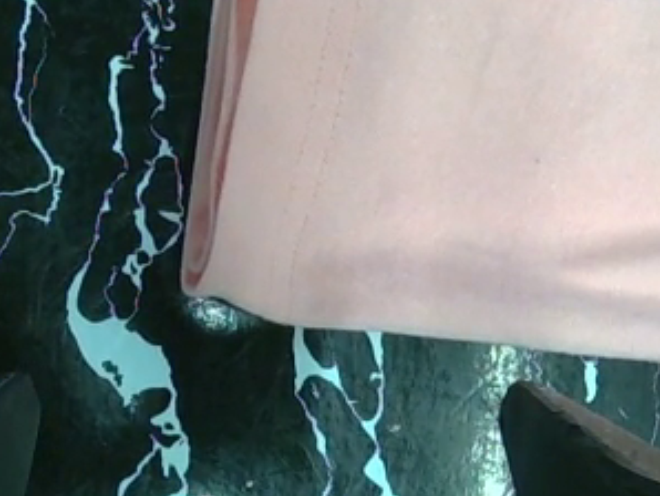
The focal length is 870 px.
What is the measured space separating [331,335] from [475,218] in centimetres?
4.8

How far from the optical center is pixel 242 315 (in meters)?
0.207

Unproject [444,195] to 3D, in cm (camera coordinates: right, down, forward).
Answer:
(2.9, -1.3, 22.3)

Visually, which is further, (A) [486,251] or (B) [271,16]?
(A) [486,251]

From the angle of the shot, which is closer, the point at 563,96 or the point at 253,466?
the point at 253,466

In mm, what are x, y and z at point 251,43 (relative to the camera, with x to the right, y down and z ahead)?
(-17, -45, 191)

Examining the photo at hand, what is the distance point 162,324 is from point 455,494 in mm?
90

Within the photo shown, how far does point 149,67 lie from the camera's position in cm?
20.1

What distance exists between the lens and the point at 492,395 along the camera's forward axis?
0.230 m

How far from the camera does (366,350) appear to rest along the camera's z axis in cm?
22.0

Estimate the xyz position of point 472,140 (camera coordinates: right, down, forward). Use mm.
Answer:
(36, -27, 226)

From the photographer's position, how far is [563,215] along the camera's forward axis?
0.233 meters

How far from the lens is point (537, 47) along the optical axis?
233 mm

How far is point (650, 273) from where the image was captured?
24.0 centimetres

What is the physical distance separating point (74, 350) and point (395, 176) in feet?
0.292

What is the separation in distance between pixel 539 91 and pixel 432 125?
3.2 centimetres

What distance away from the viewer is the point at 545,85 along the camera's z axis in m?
0.233

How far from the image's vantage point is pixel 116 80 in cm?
19.8

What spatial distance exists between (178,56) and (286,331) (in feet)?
0.231

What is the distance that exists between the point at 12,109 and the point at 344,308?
8.9 cm

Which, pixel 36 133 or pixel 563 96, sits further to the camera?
pixel 563 96
